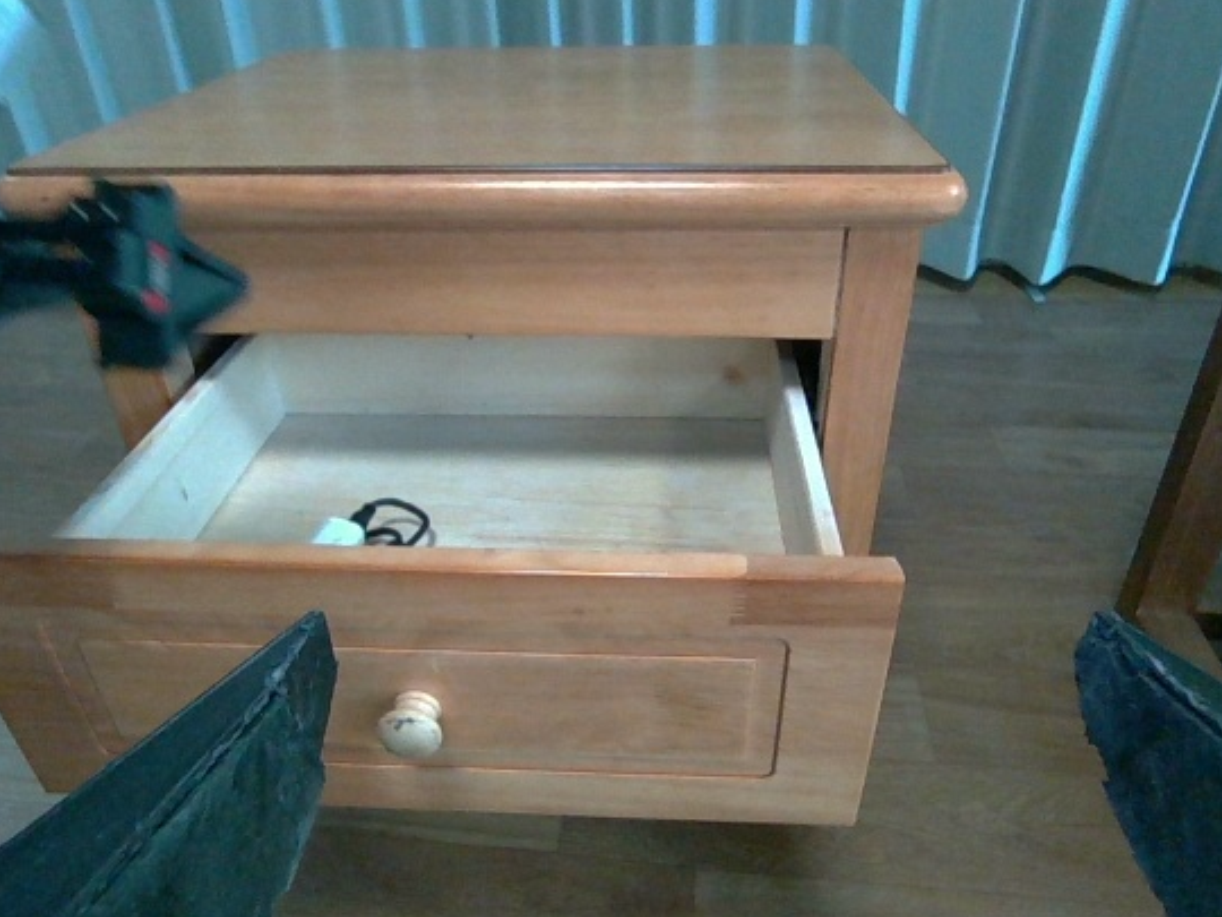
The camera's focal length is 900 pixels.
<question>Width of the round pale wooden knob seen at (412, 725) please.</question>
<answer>Something like 2.3 centimeters.</answer>
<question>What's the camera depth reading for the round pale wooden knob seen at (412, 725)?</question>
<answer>34.3 centimeters, roughly.</answer>
